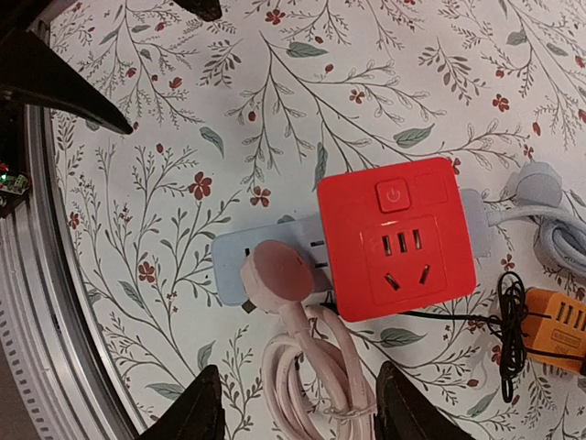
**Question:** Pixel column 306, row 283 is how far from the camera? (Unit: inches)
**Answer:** It's 6.2 inches away.

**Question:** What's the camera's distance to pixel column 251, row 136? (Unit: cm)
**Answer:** 22.2 centimetres, roughly.

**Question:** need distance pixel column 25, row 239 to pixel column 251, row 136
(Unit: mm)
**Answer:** Around 254 millimetres.

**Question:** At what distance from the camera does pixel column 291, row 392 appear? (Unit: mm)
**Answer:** Estimated at 186 millimetres.

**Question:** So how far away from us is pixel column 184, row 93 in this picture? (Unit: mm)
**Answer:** The camera is 234 millimetres from pixel column 184, row 93.

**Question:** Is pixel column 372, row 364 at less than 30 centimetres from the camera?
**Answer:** yes

